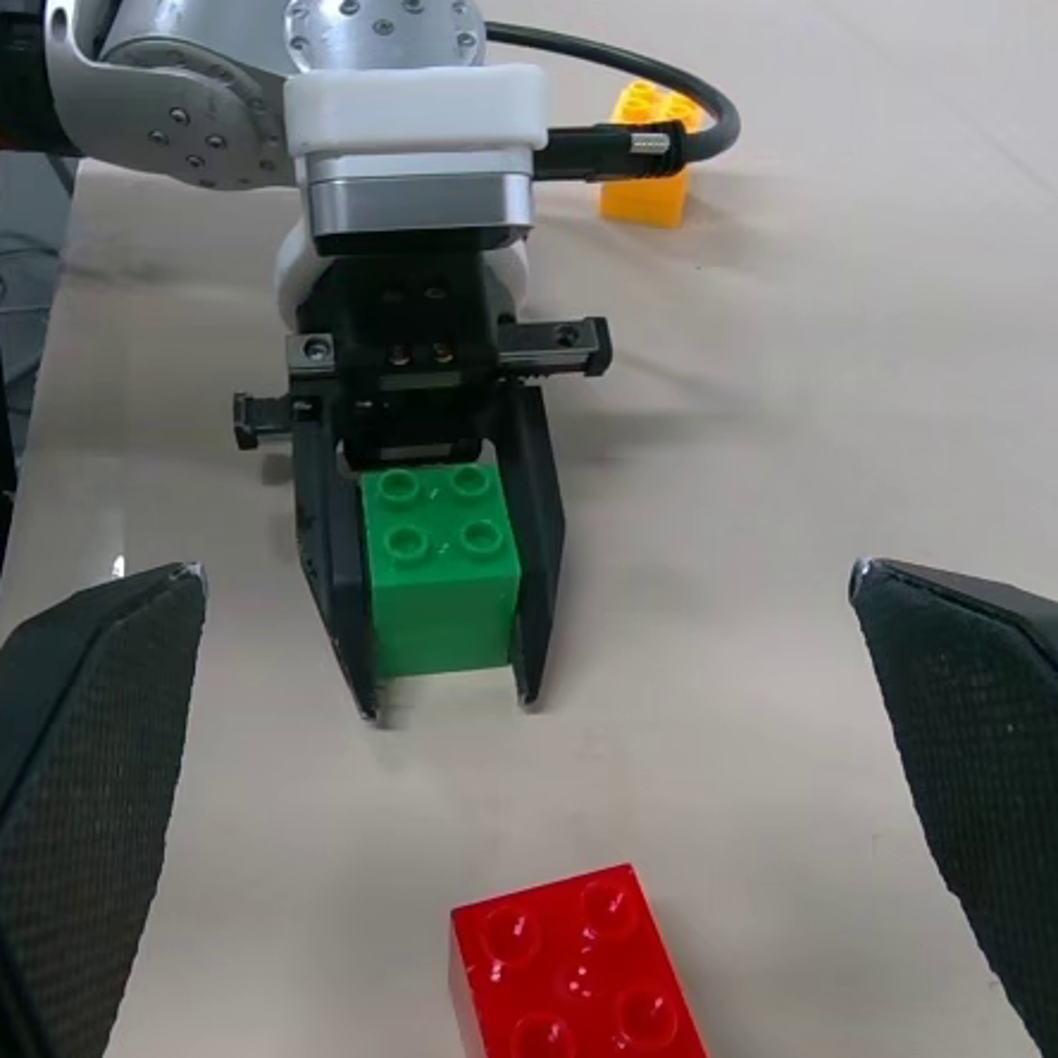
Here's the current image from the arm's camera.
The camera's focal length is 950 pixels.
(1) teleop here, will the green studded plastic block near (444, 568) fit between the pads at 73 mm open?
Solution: yes
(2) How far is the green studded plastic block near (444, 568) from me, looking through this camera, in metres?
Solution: 0.192 m
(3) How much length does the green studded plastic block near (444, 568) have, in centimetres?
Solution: 4.5 cm
